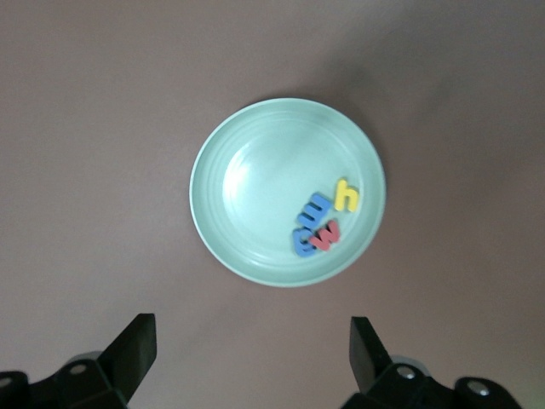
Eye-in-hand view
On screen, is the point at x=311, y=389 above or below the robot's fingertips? Below.
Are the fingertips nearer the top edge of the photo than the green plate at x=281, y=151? No.
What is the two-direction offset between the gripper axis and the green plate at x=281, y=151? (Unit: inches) 0.7 inches right, then 4.2 inches up.
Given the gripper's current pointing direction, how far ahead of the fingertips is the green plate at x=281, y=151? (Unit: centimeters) Around 19.4 centimeters.
